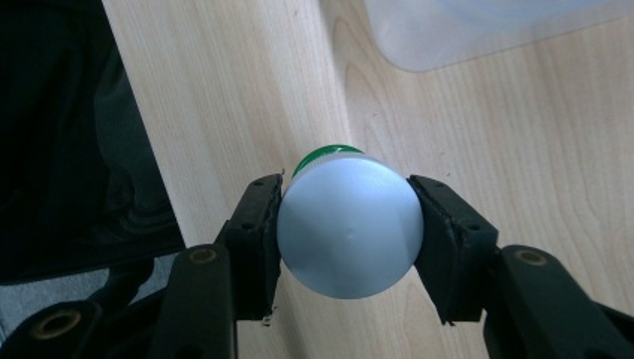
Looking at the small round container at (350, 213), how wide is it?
Somewhere near 40mm.
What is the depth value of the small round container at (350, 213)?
85mm.
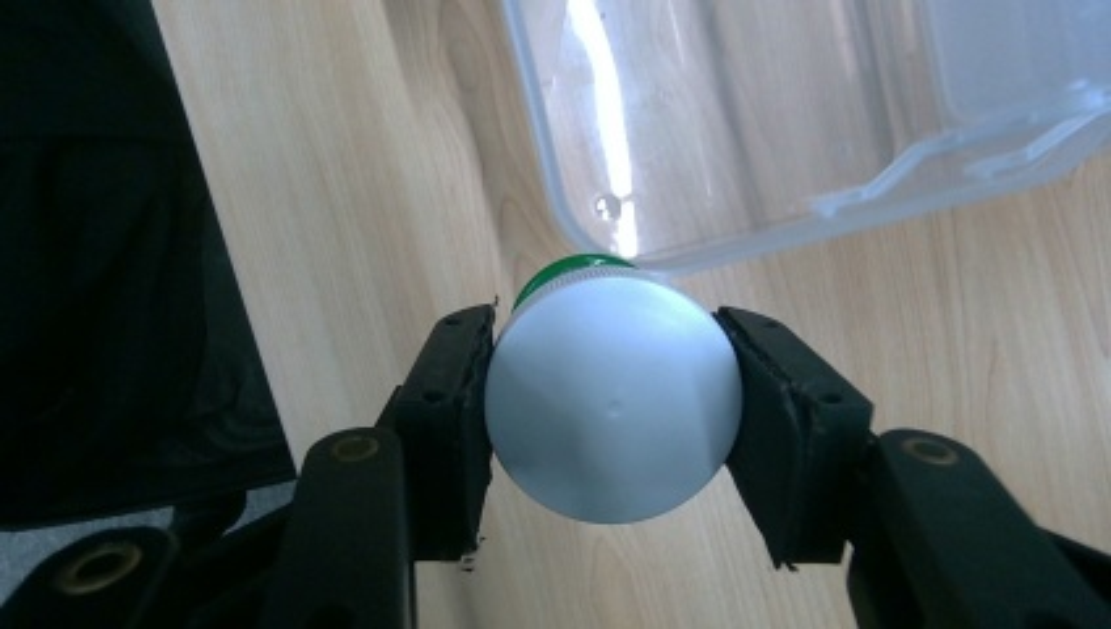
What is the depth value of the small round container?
85mm.
